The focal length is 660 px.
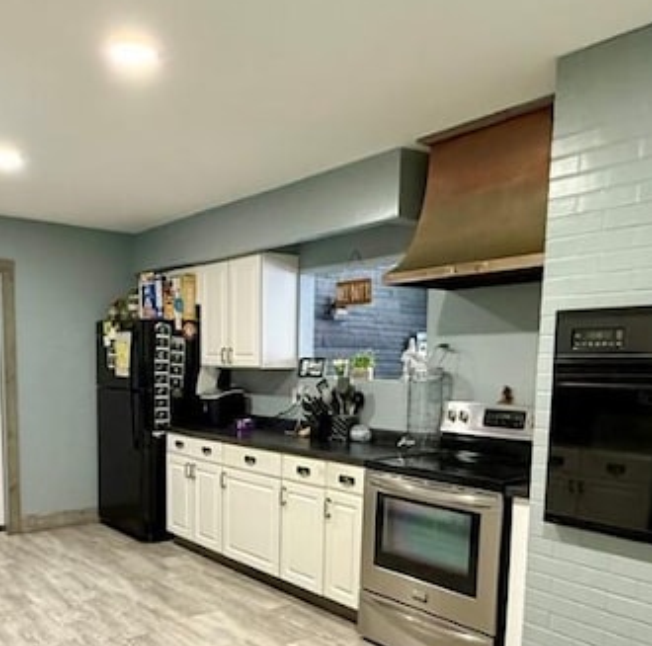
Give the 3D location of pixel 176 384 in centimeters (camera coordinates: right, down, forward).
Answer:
(-114, 47, 487)

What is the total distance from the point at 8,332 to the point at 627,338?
423 centimetres

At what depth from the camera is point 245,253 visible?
4.59 metres

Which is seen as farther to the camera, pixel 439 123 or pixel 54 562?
pixel 54 562

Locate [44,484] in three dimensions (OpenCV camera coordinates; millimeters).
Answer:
(-2301, 1313, 4989)

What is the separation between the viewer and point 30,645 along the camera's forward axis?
284cm

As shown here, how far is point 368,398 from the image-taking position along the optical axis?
4.16 meters

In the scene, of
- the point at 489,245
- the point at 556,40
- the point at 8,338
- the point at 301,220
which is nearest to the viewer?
the point at 556,40

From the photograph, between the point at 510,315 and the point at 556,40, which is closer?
the point at 556,40

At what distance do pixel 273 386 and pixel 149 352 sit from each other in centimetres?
95

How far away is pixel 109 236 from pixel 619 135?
4.16 meters

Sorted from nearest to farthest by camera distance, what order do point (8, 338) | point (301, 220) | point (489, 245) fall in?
point (489, 245) → point (301, 220) → point (8, 338)

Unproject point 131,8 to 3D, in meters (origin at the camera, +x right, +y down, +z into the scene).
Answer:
(-0.62, -0.95, 2.17)

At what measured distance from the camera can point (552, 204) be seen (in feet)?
8.71

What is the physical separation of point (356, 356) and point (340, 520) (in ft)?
3.86

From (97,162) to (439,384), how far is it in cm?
223

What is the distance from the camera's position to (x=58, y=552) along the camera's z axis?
4.34 m

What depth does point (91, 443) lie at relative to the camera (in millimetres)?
5295

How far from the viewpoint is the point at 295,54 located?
8.33ft

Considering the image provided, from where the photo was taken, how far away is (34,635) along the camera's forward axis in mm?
2955

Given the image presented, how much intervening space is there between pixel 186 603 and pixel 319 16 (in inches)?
115

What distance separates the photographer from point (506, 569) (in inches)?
107

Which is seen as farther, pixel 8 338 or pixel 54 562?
pixel 8 338
